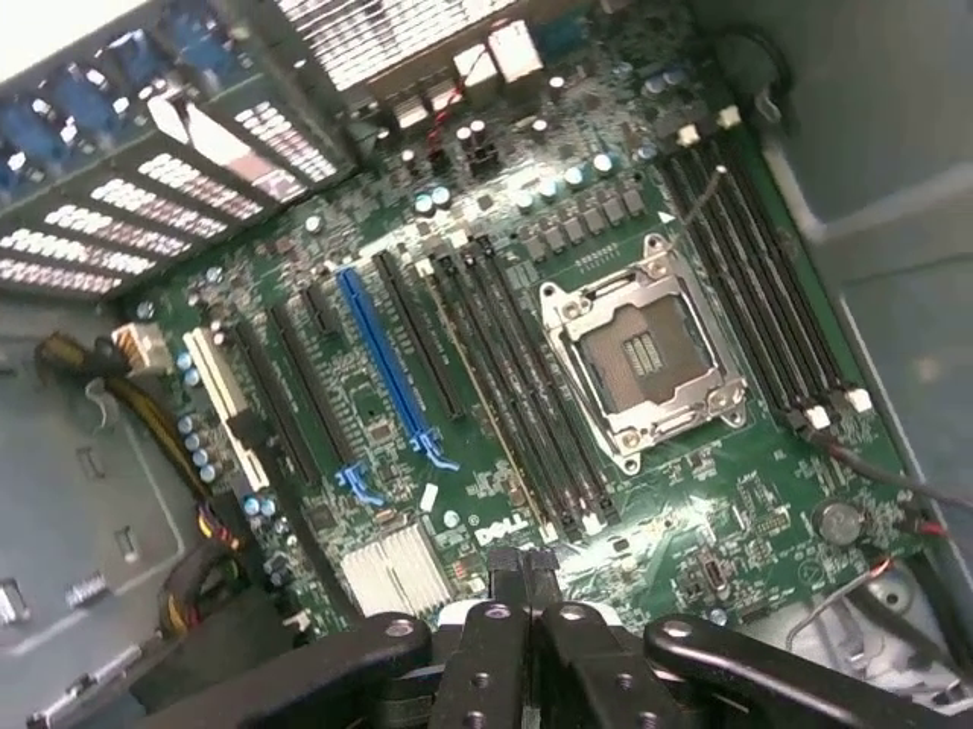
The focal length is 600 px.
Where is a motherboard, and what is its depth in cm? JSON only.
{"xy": [549, 330], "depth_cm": 29.5}
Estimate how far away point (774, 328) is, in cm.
28.8
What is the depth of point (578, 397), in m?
0.296
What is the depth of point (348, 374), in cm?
30.6
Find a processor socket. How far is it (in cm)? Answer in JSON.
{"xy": [636, 340], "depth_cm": 29.2}
